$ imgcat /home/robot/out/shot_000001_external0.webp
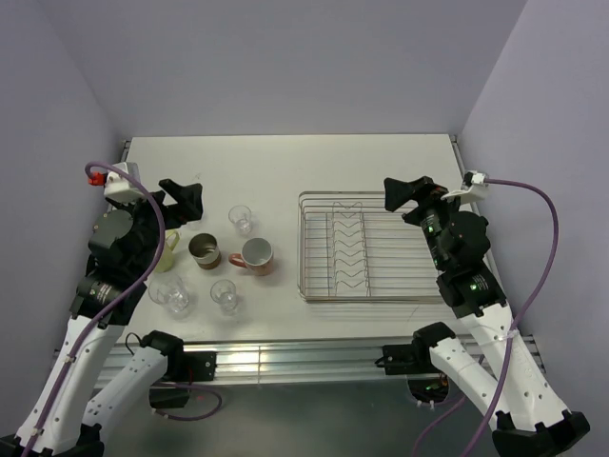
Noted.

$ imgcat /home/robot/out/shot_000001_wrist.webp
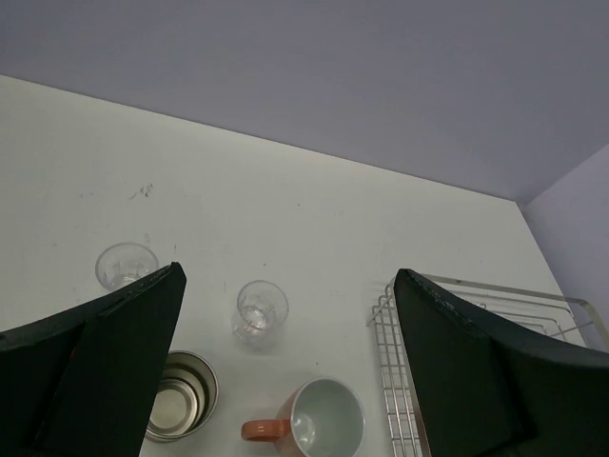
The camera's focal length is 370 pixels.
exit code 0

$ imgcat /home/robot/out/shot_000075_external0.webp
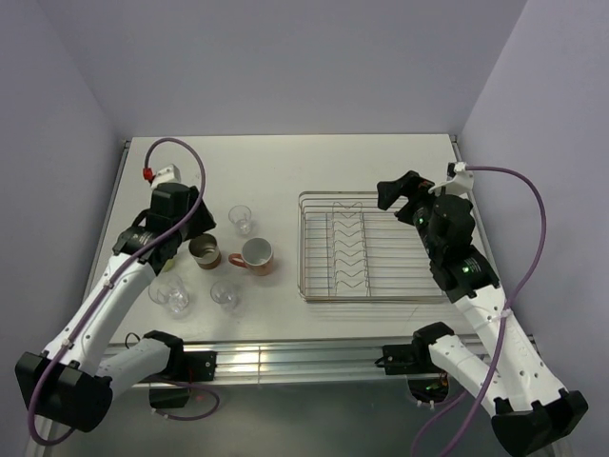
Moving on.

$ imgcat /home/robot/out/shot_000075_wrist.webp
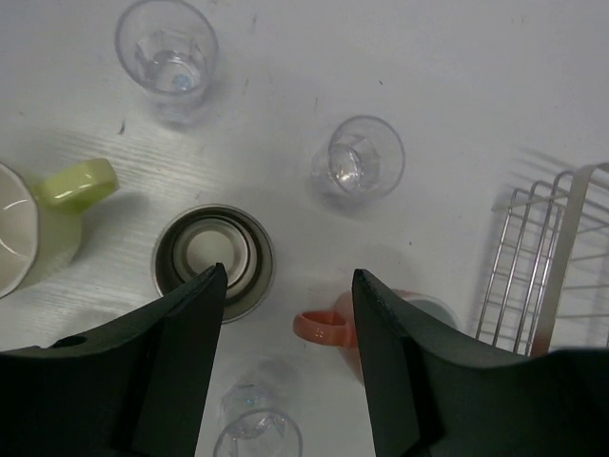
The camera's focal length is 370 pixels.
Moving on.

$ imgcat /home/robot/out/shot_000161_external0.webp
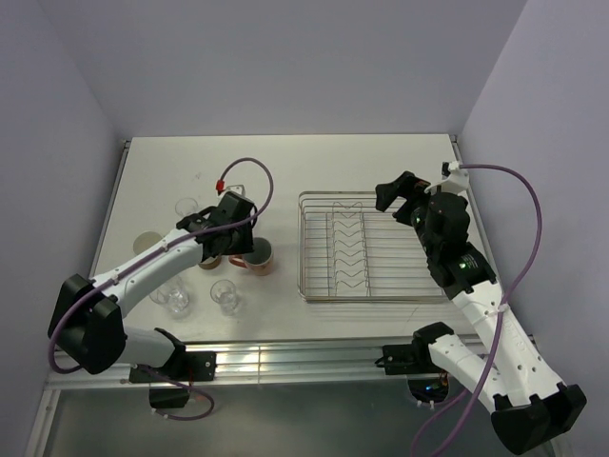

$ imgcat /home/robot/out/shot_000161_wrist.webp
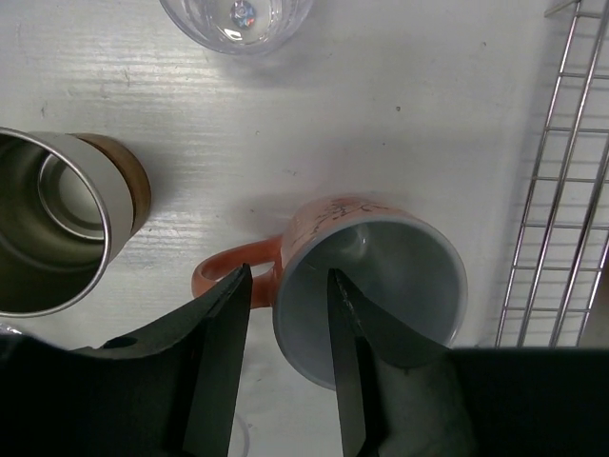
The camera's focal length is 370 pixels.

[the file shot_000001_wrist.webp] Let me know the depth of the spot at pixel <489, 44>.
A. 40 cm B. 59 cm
B
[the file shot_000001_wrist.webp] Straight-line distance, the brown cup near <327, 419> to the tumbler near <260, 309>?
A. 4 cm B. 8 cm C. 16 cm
C
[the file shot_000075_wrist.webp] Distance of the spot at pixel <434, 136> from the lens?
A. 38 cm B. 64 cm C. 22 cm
A
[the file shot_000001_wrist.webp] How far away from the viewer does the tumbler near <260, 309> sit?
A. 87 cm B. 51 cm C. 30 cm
B
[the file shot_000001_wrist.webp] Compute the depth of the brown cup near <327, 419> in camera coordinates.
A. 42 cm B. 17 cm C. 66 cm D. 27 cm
A
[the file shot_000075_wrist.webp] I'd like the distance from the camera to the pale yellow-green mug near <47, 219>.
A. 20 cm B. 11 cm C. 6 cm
A
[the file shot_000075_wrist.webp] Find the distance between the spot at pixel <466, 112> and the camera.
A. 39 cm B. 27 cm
A
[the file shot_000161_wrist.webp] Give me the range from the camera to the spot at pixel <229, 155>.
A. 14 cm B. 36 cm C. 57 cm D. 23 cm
D
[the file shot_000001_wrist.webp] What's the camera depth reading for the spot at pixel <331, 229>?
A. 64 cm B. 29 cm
A
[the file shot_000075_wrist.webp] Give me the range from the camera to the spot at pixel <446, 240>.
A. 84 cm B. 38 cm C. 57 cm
B
